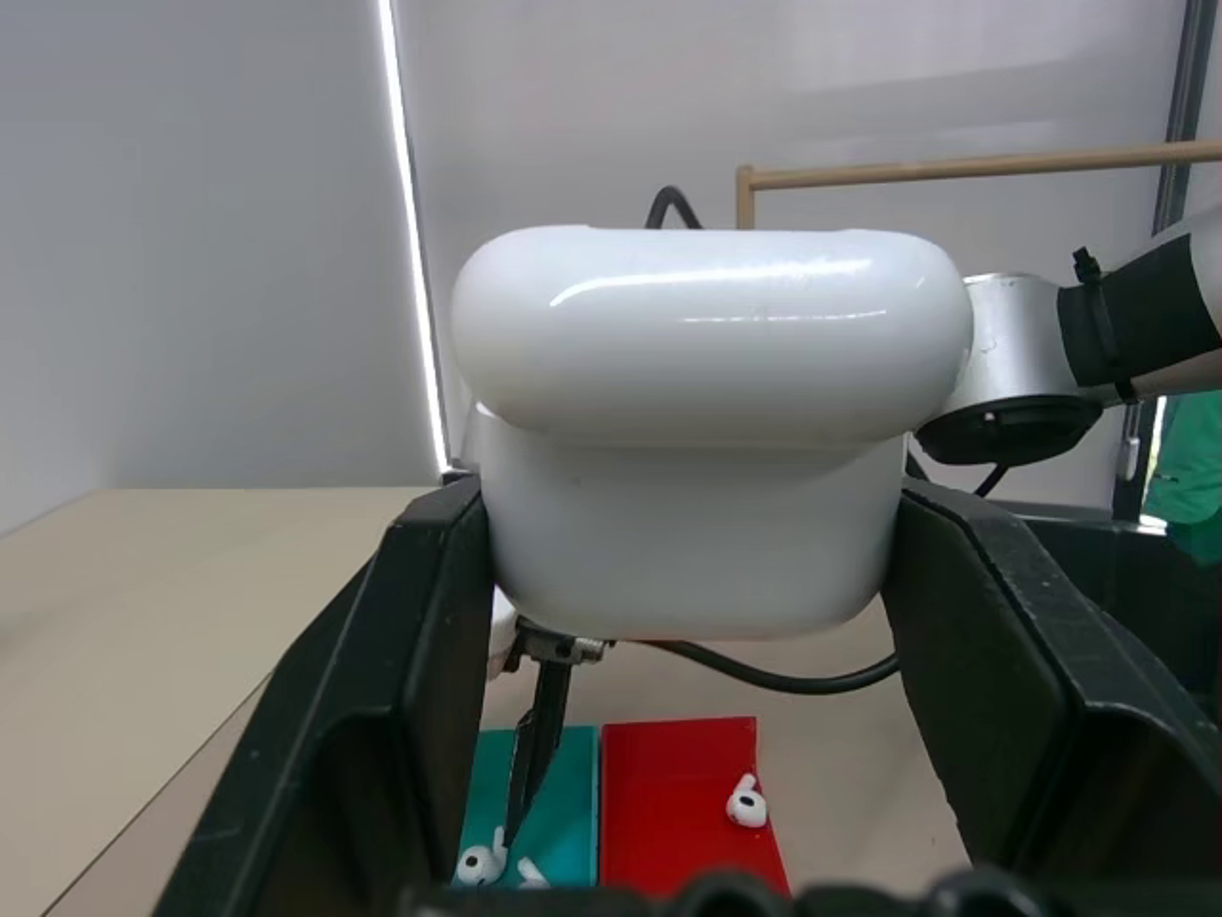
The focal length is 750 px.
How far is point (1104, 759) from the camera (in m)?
0.060
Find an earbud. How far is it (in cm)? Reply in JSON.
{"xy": [745, 807], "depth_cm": 31.2}
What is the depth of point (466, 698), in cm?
8.0
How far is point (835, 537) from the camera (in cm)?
8.7
